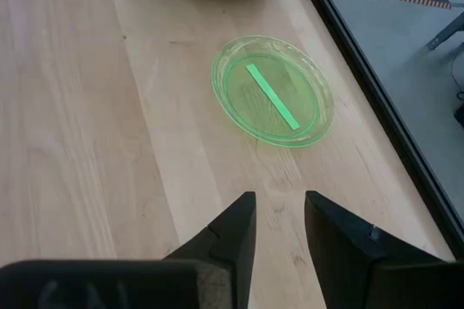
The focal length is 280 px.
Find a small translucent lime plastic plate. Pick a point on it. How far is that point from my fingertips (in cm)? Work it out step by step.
Where the fingertips would meet: pixel (278, 202), depth ≈ 10.9 cm
Small translucent lime plastic plate: pixel (272, 91), depth ≈ 34.2 cm
Forward = object depth − fingertip depth = 34.2 − 10.9 = 23.3 cm
Right of the fingertips ≈ 1.5 cm
Down from the fingertips ≈ -9.5 cm
Straight-line distance = √(forward² + right² + down²) = √(23.3² + 1.5² + (-9.5)²) = 25.2 cm
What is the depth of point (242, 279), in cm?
6.9
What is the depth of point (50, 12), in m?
0.281
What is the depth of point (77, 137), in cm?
24.0
